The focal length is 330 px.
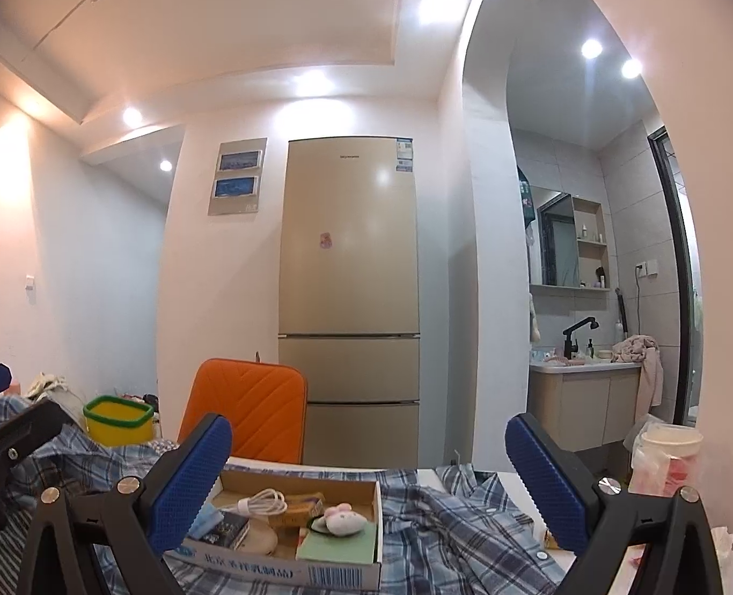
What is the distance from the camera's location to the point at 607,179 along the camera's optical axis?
1798mm

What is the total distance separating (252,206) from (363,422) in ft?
4.388

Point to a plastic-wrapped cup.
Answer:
(665, 462)

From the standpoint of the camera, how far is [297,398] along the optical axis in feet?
2.031

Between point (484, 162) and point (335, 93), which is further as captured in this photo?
point (335, 93)

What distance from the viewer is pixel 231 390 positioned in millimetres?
686

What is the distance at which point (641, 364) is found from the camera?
1.231 metres

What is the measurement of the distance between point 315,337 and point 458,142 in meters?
1.189

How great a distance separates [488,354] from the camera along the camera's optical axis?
49.81 inches

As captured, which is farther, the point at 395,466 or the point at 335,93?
the point at 335,93

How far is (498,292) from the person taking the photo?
1.294 m

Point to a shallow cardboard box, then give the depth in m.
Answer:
(284,569), 0.219 m

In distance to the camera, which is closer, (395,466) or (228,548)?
(228,548)

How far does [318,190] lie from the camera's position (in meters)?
1.259

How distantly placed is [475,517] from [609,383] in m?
1.401

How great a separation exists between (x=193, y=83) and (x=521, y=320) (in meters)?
2.335

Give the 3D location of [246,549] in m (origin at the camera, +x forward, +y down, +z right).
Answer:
(0.251, 0.259, -0.128)

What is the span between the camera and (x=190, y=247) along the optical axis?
175.5cm

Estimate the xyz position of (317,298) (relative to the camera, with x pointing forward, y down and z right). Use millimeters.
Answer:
(1210, 4, -181)

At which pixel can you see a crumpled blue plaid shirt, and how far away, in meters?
(456, 558), 0.258 meters
